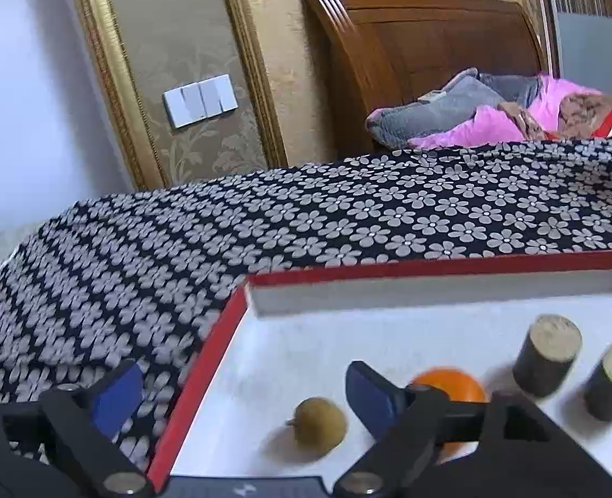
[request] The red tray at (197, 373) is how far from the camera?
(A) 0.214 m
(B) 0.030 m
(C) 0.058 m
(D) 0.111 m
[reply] A
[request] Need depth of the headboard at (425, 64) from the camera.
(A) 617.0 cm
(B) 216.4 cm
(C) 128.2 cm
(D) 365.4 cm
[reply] C
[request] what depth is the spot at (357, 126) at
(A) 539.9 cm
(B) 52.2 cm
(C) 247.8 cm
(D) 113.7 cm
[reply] D
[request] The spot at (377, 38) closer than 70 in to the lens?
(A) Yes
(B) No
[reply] A
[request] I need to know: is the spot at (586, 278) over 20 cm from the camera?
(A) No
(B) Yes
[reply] B
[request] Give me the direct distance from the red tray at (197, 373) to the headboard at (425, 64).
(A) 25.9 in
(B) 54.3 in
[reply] B
